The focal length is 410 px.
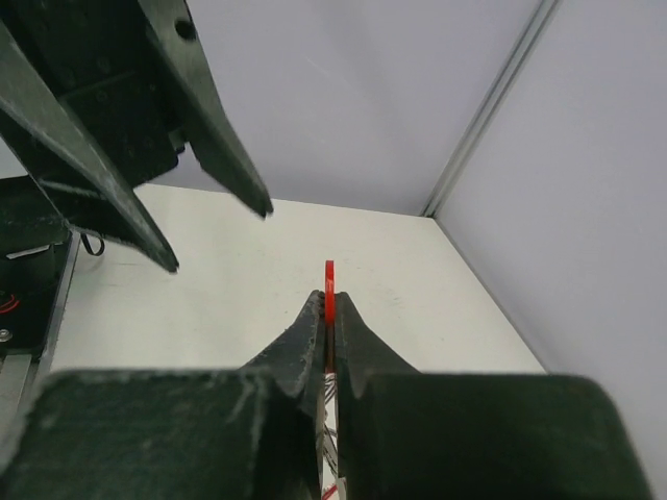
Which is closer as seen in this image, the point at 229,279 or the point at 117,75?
the point at 117,75

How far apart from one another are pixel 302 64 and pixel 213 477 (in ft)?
2.48

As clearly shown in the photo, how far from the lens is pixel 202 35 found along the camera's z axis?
62.9 cm

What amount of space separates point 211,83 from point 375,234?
0.68m

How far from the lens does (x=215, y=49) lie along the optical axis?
0.65 meters

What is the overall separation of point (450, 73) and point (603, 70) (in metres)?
0.26

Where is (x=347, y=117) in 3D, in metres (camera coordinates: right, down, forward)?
(0.024, -0.266, 0.793)

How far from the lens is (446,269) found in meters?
0.82

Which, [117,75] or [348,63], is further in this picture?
[348,63]

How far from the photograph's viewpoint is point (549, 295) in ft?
2.33

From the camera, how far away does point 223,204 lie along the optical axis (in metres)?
0.73

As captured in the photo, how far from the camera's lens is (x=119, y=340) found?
0.46 m

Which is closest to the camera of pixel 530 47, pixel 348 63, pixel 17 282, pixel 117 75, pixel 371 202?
pixel 117 75

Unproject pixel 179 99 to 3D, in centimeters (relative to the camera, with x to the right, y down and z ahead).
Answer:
(-6.6, -6.5, 17.1)

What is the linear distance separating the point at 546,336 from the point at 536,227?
0.20m

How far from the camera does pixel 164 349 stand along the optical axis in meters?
0.47

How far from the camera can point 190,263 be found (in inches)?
23.26
